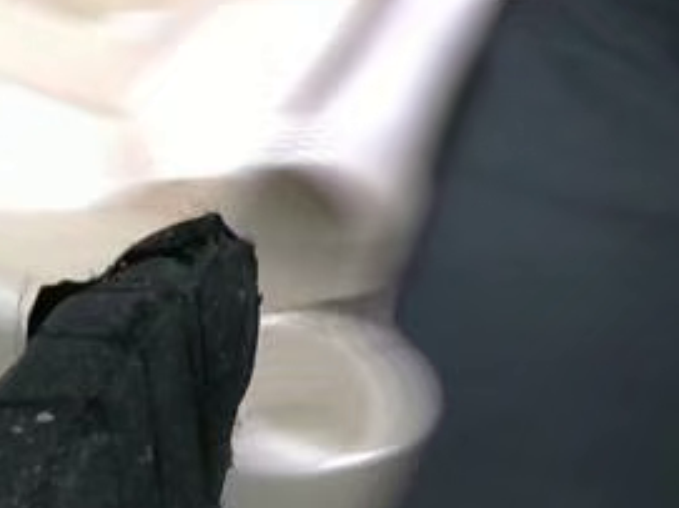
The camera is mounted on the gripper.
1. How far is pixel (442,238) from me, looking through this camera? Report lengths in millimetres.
389 mm.
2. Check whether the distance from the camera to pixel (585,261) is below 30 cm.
No.
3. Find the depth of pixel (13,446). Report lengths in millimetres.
Close to 72 mm.
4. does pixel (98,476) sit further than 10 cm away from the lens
No.
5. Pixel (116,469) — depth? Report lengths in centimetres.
The depth is 7.6 cm.
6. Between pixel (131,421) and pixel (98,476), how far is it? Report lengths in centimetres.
Approximately 0.6 cm.
